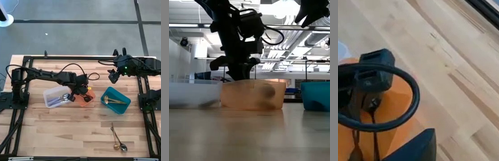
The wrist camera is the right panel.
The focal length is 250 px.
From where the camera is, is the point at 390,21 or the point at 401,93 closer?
the point at 401,93

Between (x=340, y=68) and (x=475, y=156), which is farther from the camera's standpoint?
(x=475, y=156)

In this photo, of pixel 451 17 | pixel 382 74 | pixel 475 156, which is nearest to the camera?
pixel 382 74

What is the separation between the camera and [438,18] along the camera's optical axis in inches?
20.20

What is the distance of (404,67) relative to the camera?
468 mm

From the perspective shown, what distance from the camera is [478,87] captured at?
42.5 centimetres

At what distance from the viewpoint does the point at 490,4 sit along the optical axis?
0.49 meters

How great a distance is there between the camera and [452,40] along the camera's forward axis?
1.578 ft

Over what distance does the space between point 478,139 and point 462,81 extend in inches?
4.27

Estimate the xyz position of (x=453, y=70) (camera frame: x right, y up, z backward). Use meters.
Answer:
(0.064, 0.019, -0.450)

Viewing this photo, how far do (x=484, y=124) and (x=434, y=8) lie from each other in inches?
10.52

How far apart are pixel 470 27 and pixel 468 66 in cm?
9.1

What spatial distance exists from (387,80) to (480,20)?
11.38 inches

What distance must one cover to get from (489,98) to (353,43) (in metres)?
0.28

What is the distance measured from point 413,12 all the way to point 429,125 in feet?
0.80

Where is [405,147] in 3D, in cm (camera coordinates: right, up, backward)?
(-0.4, -2.3, -8.5)

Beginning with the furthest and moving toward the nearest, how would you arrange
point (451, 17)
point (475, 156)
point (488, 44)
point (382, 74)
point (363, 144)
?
1. point (451, 17)
2. point (488, 44)
3. point (363, 144)
4. point (475, 156)
5. point (382, 74)

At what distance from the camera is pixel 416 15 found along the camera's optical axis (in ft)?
1.72

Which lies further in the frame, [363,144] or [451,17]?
[451,17]

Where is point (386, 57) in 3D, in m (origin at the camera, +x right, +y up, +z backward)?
(-0.034, 0.026, -0.300)

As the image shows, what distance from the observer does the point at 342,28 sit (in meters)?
0.53

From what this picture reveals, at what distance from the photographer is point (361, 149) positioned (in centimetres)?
40.5

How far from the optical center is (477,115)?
401 mm
